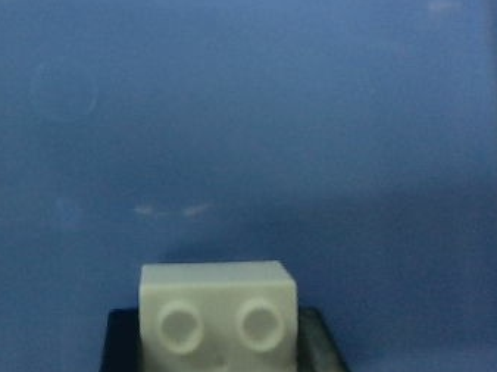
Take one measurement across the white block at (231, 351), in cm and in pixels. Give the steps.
Physical size: about 3.0 cm
Endpoints: (143, 353), (295, 350)
Size in pixels = sqrt((295 - 143)^2 + (353 - 350)^2) = 152 px
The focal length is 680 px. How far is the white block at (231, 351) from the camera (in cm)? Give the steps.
Depth = focal length * physical size / size in pixels = 680 * 3.0 / 152 = 13.4 cm
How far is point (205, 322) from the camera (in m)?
0.134
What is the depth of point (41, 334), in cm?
15.7
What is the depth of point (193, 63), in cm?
16.7
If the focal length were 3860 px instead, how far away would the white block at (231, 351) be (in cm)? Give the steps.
Depth = focal length * physical size / size in pixels = 3860 * 3.0 / 152 = 76.2 cm
